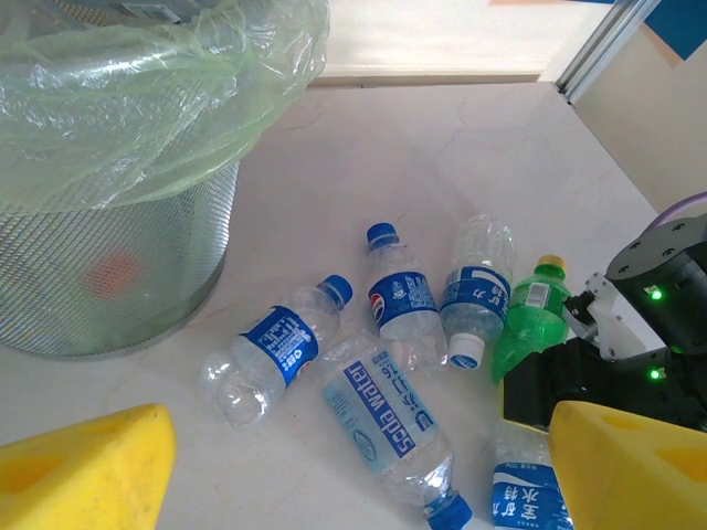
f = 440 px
The approach depth from the fingertips to the smooth label @ (283, 336) is about 20.4 cm.
Relative to the jaws, the side-to-side position of the green Sprite bottle @ (536, 326) is 16.7 cm to the right.
The forward offset of the green Sprite bottle @ (536, 326) from the gripper's fingertips along the approach axis is 27.2 cm.
To line up with the smooth label @ (283, 336), the gripper must shift left.
